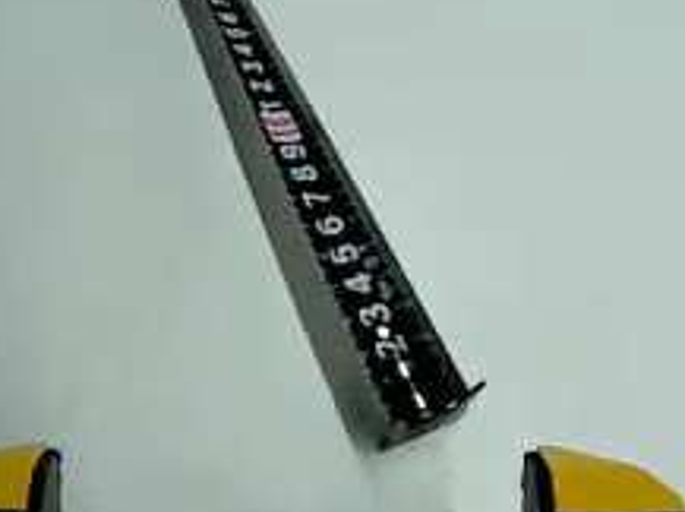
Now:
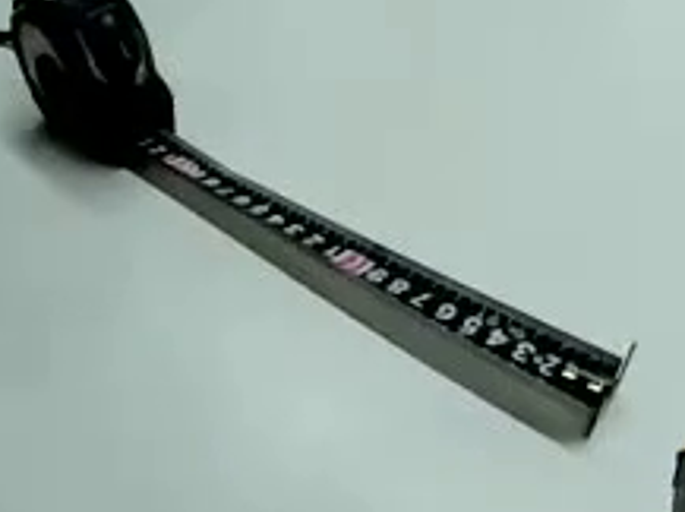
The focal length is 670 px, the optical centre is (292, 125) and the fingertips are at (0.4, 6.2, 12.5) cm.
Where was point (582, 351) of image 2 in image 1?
[434, 354]
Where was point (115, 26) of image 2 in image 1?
out of view
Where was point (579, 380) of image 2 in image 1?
[407, 384]
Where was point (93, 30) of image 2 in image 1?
out of view
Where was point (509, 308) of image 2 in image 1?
[393, 259]
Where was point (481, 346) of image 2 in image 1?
[334, 283]
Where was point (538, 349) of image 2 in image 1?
[392, 321]
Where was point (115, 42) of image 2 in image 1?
out of view
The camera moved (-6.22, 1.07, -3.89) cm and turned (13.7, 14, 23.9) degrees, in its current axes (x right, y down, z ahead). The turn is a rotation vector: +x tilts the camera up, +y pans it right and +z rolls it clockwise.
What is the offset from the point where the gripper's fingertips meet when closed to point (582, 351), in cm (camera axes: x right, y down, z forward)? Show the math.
Match in image 1: (434, 354)
Lens distortion: too large to triangulate
Depth ~ 18.3 cm
Right of the camera ~ 8.8 cm
Down from the camera ~ 6.9 cm
Offset = (right, down, depth) - fingertips = (8.8, 6.9, 18.3) - (0.4, 6.2, 12.5) = (8.4, 0.7, 5.8) cm
Between the fingers? no
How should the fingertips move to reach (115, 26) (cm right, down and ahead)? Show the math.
Match in image 1: out of view, so can't triangulate
Depth ~ 29.9 cm
Right of the camera ~ -8.2 cm
Down from the camera ~ -4.6 cm
Offset = (right, down, depth) - fingertips = (-8.2, -4.6, 29.9) - (0.4, 6.2, 12.5) = (-8.6, -10.8, 17.4) cm
Between the fingers? no
